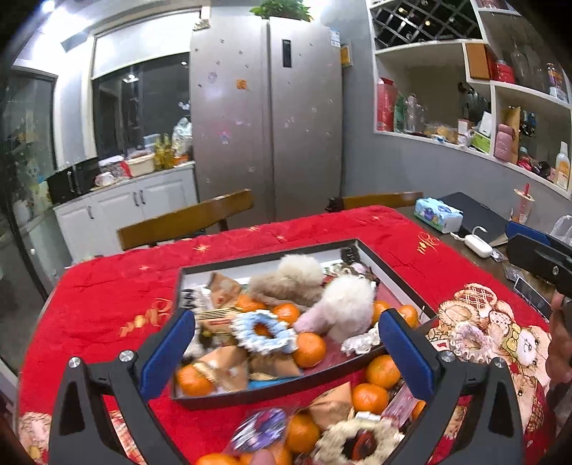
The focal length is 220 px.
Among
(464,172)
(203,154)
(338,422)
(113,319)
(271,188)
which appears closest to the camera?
(338,422)

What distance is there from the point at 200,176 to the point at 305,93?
2.497 ft

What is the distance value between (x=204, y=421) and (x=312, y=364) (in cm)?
13.1

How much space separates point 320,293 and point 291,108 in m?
1.144

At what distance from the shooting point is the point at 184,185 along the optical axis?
4.675 feet

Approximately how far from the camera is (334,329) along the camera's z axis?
22.4cm

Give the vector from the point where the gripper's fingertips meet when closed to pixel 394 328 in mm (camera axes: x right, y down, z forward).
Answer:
(52, 5, -40)

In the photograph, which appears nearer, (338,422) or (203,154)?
(338,422)

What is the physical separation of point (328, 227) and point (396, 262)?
184 mm

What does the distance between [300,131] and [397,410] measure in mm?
1288

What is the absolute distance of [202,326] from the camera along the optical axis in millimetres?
229

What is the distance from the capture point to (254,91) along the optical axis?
948mm

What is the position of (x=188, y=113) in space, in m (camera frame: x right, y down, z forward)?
(-0.838, -1.118, 1.487)

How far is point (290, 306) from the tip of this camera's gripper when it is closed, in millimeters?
126

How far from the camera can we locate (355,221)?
1.764 ft

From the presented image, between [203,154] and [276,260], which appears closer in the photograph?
[276,260]

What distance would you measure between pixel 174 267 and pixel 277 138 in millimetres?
992

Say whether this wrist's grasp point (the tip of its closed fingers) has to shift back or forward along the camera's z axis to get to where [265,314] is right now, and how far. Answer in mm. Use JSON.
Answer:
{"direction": "forward", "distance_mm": 88}

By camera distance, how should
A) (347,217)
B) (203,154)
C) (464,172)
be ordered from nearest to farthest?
1. (347,217)
2. (464,172)
3. (203,154)

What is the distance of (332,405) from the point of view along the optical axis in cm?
13.9

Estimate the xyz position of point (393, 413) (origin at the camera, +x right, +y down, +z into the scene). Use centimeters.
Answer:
(9.5, 14.9, 13.4)

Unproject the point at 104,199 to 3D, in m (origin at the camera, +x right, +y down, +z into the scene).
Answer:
(-1.366, -0.342, 1.193)

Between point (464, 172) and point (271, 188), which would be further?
point (271, 188)

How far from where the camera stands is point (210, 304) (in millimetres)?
285

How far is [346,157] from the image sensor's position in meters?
1.335

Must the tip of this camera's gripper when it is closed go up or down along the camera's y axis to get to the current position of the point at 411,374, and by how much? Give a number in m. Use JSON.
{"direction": "down", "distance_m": 0.019}

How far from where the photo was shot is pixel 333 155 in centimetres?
128.7
